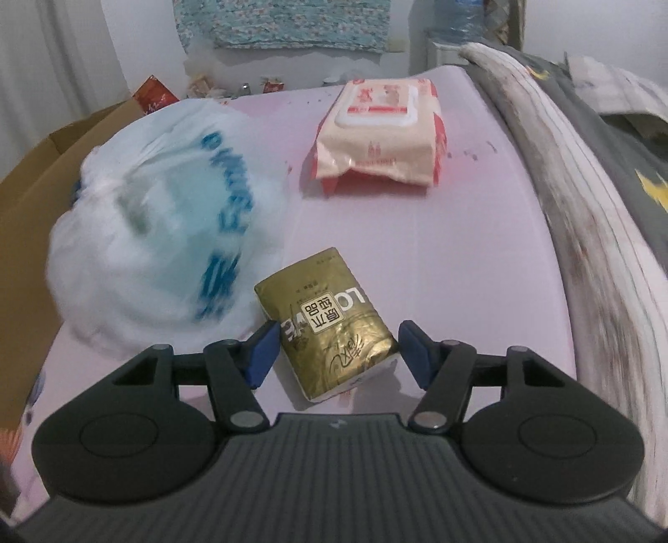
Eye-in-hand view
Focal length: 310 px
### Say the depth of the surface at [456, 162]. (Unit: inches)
Estimated at 11.3 in.

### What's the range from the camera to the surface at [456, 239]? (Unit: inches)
I'd estimate 9.0 in.

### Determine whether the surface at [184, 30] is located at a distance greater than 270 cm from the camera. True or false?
False

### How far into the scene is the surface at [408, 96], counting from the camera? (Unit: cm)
Its depth is about 29.9 cm.

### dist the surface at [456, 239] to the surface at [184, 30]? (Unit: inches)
The distance is about 79.5 in.

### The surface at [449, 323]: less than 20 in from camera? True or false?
True

